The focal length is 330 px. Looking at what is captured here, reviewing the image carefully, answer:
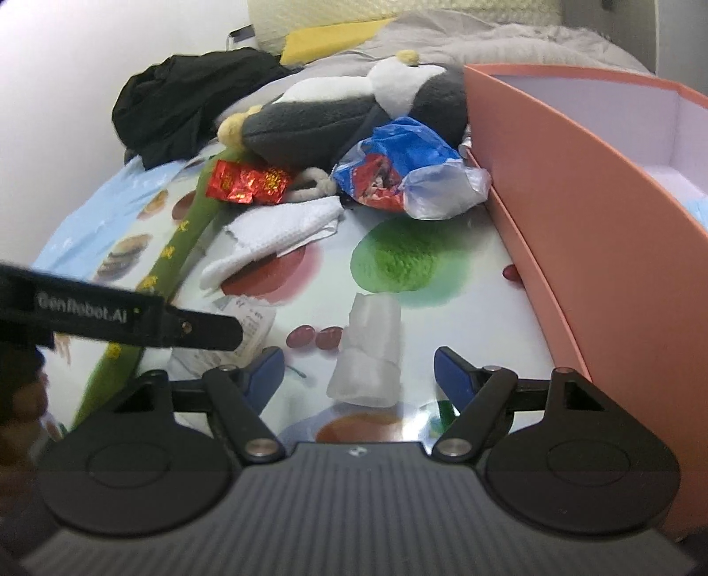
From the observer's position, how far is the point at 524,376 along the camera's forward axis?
158 millimetres

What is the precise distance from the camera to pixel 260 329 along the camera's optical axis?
19.3cm

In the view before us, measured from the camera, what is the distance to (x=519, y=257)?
0.202 m

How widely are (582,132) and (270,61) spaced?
35.48 inches

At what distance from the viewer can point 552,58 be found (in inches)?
18.13

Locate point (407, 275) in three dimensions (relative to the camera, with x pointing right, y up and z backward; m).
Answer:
(0.034, -0.002, -0.232)

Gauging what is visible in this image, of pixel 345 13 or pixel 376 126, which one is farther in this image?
pixel 345 13

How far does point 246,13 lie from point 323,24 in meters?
0.546

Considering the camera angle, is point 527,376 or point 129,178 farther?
point 129,178

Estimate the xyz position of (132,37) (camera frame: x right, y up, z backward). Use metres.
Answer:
(-1.197, 1.235, -1.068)

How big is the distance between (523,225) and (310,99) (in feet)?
0.854

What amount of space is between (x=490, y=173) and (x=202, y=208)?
28.6 cm

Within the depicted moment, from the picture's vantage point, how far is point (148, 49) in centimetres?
120.8

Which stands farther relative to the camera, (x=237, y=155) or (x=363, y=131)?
(x=237, y=155)

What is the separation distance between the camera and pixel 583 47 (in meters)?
0.712

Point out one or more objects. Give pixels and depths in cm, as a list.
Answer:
- folded white tissue (370, 355): 14.4 cm
- pink box (598, 231): 10.4 cm

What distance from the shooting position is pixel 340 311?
22.1cm

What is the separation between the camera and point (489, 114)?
21.3 cm
